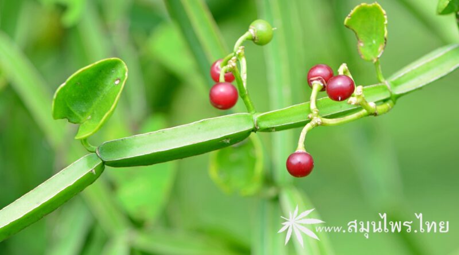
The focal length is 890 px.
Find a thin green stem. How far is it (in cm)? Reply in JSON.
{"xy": [358, 114], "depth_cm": 28.6}
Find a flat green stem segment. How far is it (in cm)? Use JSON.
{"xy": [177, 141], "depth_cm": 28.4}
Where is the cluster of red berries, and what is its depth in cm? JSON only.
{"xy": [335, 94], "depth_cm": 27.7}
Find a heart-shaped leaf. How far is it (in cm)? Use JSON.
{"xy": [90, 95], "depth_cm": 28.1}
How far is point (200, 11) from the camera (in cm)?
37.8
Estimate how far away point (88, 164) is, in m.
0.283
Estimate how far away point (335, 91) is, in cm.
27.7
